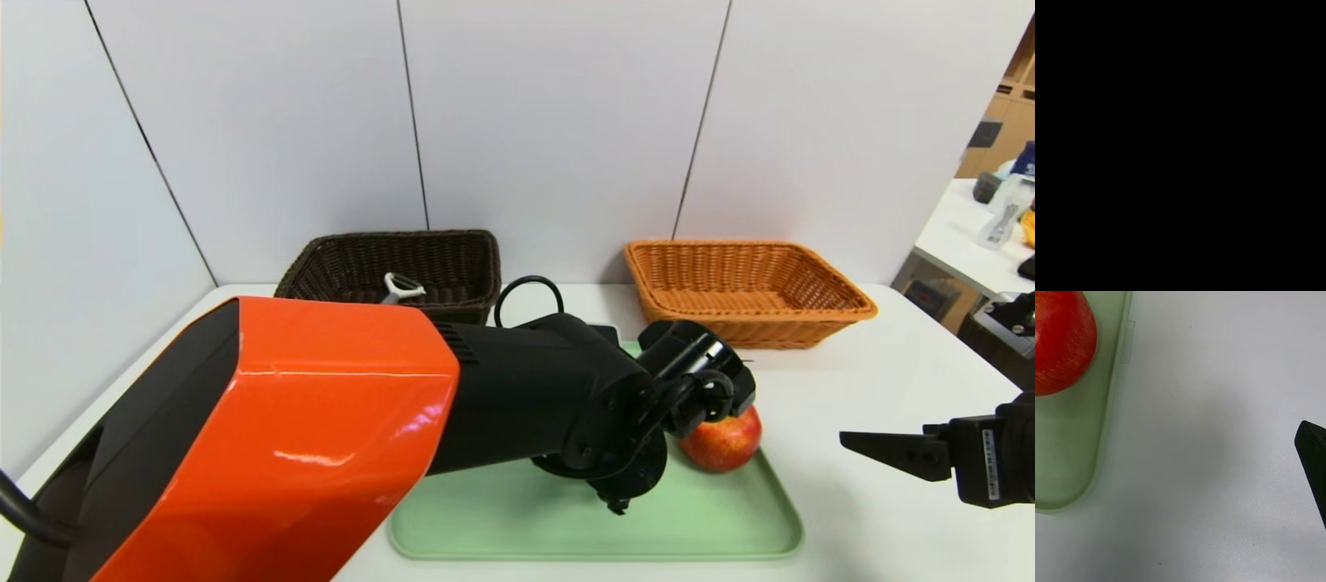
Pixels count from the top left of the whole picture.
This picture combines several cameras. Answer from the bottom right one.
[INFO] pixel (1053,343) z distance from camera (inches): 7.1
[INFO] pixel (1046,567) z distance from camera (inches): 8.9
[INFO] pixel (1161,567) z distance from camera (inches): 8.8
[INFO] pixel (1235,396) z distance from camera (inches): 9.3
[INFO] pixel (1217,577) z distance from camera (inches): 8.7
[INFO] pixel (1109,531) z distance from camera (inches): 9.0
